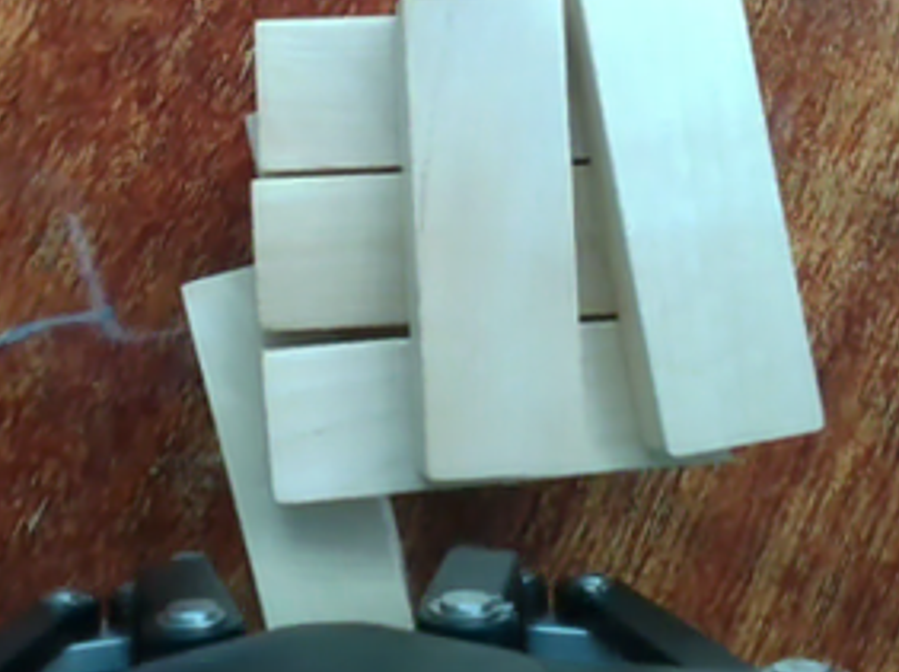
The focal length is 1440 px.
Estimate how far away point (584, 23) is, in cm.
22.2
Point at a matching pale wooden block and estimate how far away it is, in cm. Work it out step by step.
Pixel: (715, 345)
Endpoints: (605, 223), (777, 189)
Size in pixels = √((777 - 605)² + (223 - 189)²) = 175 px
Actual size ≈ 2.7 cm
Distance from the camera = focal length × actual size / size in pixels = 1440 × 2.7 / 175 = 22.2 cm
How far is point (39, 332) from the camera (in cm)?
31.6
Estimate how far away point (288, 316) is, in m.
0.23
